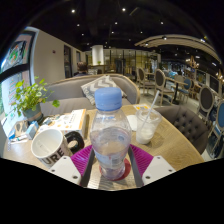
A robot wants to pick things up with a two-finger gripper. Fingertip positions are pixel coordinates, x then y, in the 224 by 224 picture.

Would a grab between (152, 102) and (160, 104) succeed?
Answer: Yes

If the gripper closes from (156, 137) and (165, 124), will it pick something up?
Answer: No

